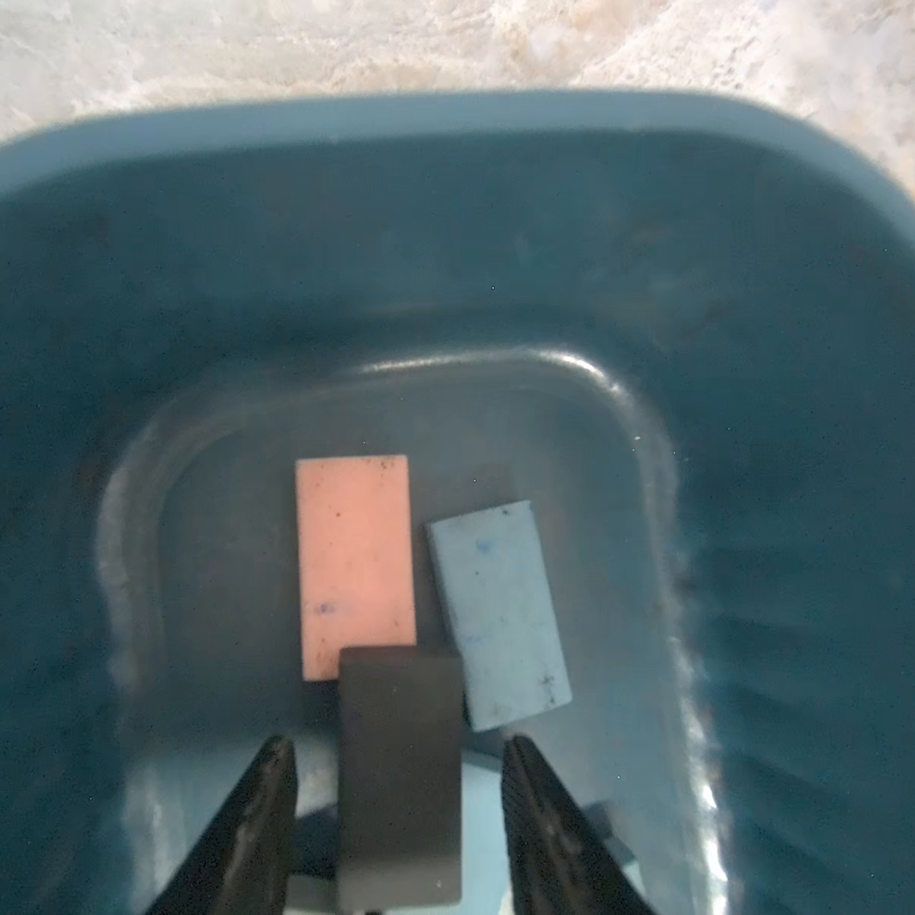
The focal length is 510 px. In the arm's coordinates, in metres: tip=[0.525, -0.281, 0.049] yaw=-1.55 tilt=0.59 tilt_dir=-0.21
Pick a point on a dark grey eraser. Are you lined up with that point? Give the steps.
Dark grey eraser: pixel (400, 825)
Going straight down, the gripper lands at: (398, 742)
Offset right in the image ≈ 0.001 m
Offset up in the image ≈ -0.015 m
Image right, in the arm's axes = (cos(yaw), sin(yaw)) = (cos(-1.55), sin(-1.55)) = (0.021, -1.000)
Image up, in the arm's axes = (-sin(yaw), cos(yaw)) = (1.000, 0.021)
Move = offset right · image right + offset up · image up = 0.001 · (0.021, -1.000) + (-0.015) · (1.000, 0.021) = (-0.015, -0.001) m
New position = tip + move = (0.525, -0.281) + (-0.015, -0.001) = (0.510, -0.282) m
Length of the move = √((-0.015)² + (-0.001)²) = 0.015 m
Lined up (within 0.02 m)? 0.015 < 0.02, so yes
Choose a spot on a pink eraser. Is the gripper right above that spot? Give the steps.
Pink eraser: pixel (354, 568)
Going straight down, the gripper lands at: (398, 742)
Offset right in the image ≈ -0.008 m
Offset up in the image ≈ 0.031 m
Image right, in the arm's axes = (cos(yaw), sin(yaw)) = (cos(-1.55), sin(-1.55)) = (0.021, -1.000)
Image up, in the arm's axes = (-sin(yaw), cos(yaw)) = (1.000, 0.021)
Move = offset right · image right + offset up · image up = -0.008 · (0.021, -1.000) + 0.031 · (1.000, 0.021) = (0.031, 0.009) m
New position = tip + move = (0.525, -0.281) + (0.031, 0.009) = (0.556, -0.272) m
Length of the move = √(0.031² + 0.009²) = 0.032 m
Lined up (within 0.02 m)? 0.032 ≥ 0.02, so no
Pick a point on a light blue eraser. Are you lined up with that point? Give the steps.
Light blue eraser: pixel (500, 613)
Going straight down, the gripper lands at: (398, 742)
Offset right in the image ≈ 0.024 m
Offset up in the image ≈ 0.020 m
Image right, in the arm's axes = (cos(yaw), sin(yaw)) = (cos(-1.55), sin(-1.55)) = (0.021, -1.000)
Image up, in the arm's axes = (-sin(yaw), cos(yaw)) = (1.000, 0.021)
Move = offset right · image right + offset up · image up = 0.024 · (0.021, -1.000) + 0.020 · (1.000, 0.021) = (0.021, -0.024) m
New position = tip + move = (0.525, -0.281) + (0.021, -0.024) = (0.546, -0.305) m
Length of the move = √(0.021² + (-0.024)²) = 0.032 m
Lined up (within 0.02 m)? 0.032 ≥ 0.02, so no
